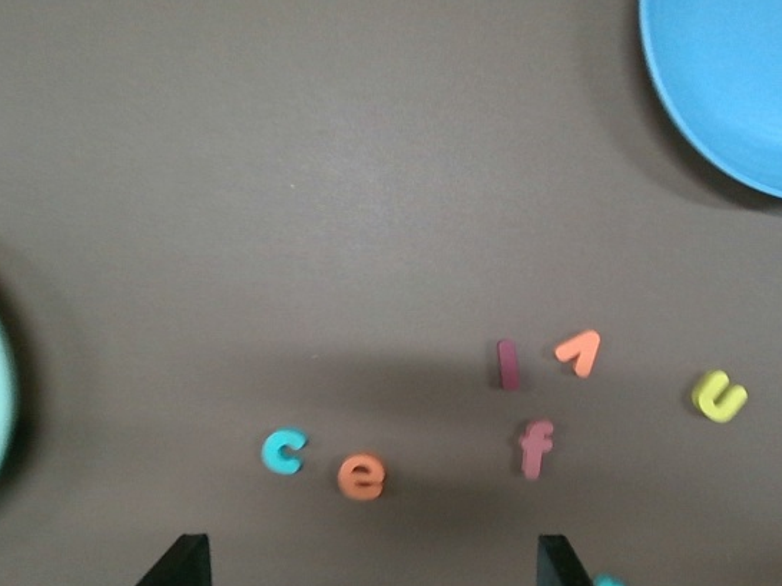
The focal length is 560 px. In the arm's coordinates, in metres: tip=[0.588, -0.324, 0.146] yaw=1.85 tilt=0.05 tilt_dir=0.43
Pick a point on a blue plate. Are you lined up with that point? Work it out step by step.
Blue plate: pixel (756, 65)
Where the gripper would land: (389, 409)
Gap right in the picture ≈ 0.199 m
Gap up in the picture ≈ 0.182 m
Picture right, in the arm's axes = (cos(yaw), sin(yaw)) = (cos(1.85), sin(1.85)) = (-0.276, 0.961)
Picture up, in the arm's axes = (-sin(yaw), cos(yaw)) = (-0.961, -0.276)
Move = gap right × picture right + gap up × picture up = 0.199 × (-0.276, 0.961) + 0.182 × (-0.961, -0.276) = (-0.230, 0.141) m
Target = tip + move = (0.588, -0.324) + (-0.230, 0.141) = (0.358, -0.183) m
Length of the move = √((-0.230)² + 0.141²) = 0.270 m
Lined up (within 0.02 m)? 0.270 ≥ 0.02, so no
